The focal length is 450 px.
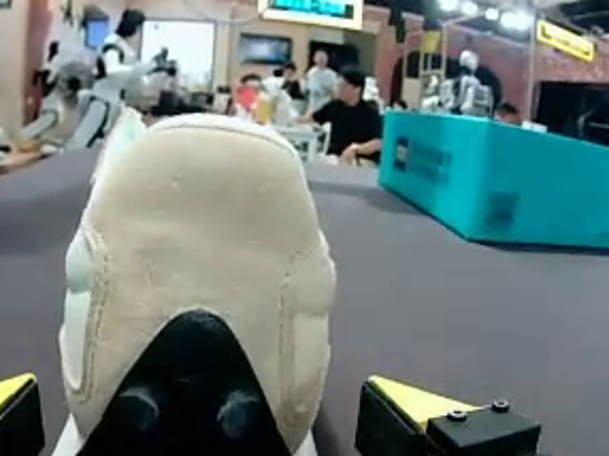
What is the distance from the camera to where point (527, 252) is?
19.66 inches

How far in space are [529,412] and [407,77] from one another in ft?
21.975

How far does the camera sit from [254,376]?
85mm

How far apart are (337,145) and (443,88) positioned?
249.7 cm

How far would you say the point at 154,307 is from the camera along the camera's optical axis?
8.3 centimetres

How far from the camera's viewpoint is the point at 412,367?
0.783 ft

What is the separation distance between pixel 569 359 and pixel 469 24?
6533 mm

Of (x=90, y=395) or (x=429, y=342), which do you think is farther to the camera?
(x=429, y=342)

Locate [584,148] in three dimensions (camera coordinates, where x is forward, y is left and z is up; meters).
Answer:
(0.507, -0.380, 0.100)

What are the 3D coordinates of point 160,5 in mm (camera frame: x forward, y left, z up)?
(6197, 2115, 3537)

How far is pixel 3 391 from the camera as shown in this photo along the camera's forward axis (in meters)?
0.088

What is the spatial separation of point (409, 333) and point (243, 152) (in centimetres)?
22.1

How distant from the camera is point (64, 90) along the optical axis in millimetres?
3894

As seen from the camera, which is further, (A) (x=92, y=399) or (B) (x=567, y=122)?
(B) (x=567, y=122)

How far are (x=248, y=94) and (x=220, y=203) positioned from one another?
331.9 cm

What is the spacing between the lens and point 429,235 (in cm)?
52.3

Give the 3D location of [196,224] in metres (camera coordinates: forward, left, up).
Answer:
(0.088, 0.021, 0.001)

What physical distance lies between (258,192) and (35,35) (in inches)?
223.30

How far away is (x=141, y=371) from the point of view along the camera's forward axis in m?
0.080

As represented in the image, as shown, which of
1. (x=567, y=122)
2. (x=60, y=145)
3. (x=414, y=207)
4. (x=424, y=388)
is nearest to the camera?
(x=424, y=388)

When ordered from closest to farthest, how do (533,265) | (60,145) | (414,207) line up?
1. (533,265)
2. (414,207)
3. (60,145)

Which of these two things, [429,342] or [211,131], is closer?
[211,131]

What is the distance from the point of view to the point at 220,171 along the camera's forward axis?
3.47 inches
